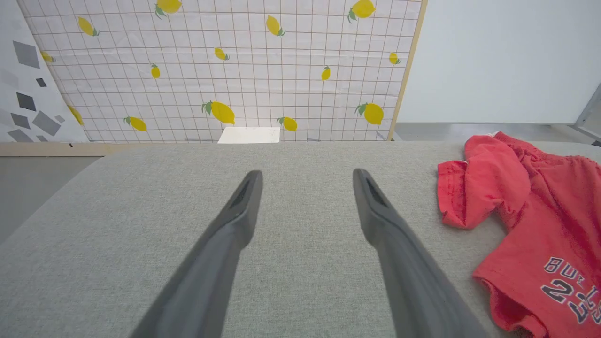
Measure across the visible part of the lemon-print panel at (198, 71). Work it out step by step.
Physical size ≈ 127.2 cm
Edge pixels: (50, 71), (404, 71)
Size in pixels = 404 - 50 = 354 px
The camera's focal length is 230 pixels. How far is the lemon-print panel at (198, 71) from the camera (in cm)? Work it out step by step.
Distance = focal length × physical size / size in pixels = 230 × 127.2 / 354 = 82.6 cm
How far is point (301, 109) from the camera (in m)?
0.896
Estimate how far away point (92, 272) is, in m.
0.211
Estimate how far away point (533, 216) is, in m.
0.247
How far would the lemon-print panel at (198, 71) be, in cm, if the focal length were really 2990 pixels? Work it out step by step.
Distance = focal length × physical size / size in pixels = 2990 × 127.2 / 354 = 1074.4 cm
